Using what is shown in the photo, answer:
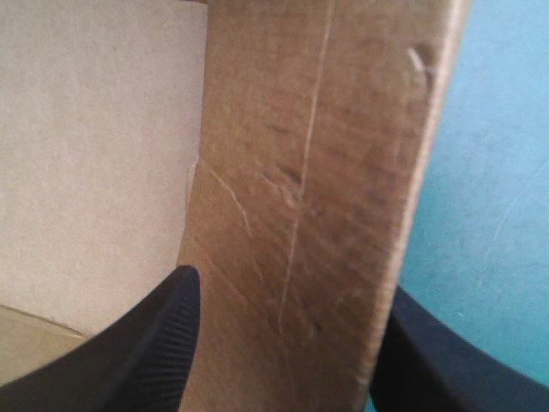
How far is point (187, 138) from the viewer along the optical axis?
189 mm

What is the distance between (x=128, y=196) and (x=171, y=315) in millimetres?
118

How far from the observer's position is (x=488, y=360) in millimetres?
76

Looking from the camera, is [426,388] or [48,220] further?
[48,220]

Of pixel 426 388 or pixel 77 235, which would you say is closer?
pixel 426 388

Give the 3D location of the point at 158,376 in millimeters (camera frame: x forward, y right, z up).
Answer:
(86, -23, -38)

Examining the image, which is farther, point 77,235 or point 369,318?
point 77,235

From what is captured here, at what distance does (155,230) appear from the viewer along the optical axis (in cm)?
20.0

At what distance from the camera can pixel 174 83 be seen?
0.608ft

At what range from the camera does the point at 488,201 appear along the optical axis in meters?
0.179

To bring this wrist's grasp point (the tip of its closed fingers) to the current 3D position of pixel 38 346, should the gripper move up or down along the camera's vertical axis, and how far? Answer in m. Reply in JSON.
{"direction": "down", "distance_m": 0.049}

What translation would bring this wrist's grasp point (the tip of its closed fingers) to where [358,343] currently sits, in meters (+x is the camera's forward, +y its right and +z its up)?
(-0.035, 0.016, 0.000)

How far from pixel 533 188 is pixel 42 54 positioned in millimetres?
220

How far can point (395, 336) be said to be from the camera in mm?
90

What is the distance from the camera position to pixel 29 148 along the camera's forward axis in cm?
20.4

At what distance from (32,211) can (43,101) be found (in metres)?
0.054

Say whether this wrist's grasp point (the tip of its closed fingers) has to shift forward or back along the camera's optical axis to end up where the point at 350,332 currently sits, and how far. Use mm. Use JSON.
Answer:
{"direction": "back", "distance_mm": 33}

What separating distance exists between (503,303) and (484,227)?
0.114 feet

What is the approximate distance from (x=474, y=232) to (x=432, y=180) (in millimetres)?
28

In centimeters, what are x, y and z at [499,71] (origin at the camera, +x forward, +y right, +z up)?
(16.9, 8.9, 4.5)

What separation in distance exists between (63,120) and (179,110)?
5.7 centimetres

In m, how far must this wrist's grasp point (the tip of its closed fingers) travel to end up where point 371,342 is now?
0.041

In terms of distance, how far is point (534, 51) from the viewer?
0.544ft

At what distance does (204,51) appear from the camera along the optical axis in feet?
0.586

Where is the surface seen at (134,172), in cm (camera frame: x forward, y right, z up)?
(19.6, -6.4, 0.6)
